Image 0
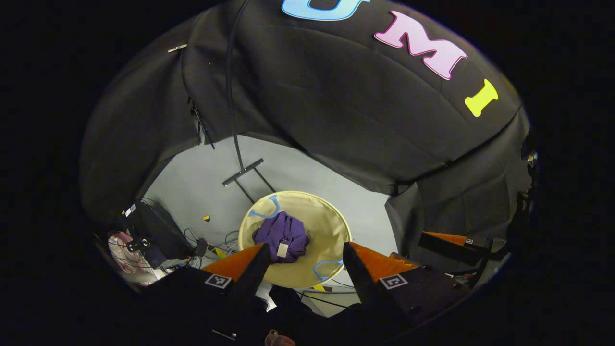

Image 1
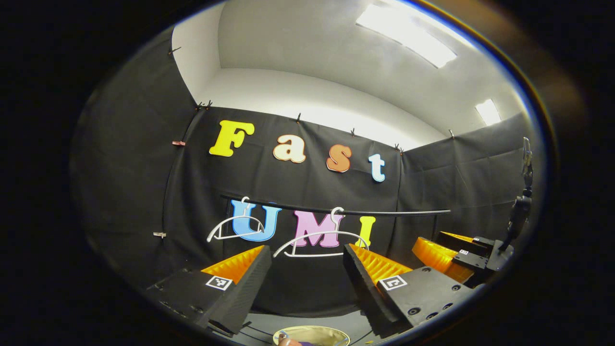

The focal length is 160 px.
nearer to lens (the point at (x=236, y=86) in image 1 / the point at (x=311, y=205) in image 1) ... the point at (x=311, y=205) in image 1
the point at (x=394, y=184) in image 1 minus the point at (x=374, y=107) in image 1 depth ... -74.0cm
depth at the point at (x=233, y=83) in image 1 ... 156.2cm
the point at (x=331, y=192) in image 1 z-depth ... 107.5cm
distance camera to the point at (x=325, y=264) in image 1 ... 90.2cm
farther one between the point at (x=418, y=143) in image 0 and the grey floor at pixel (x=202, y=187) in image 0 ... the grey floor at pixel (x=202, y=187) in image 0
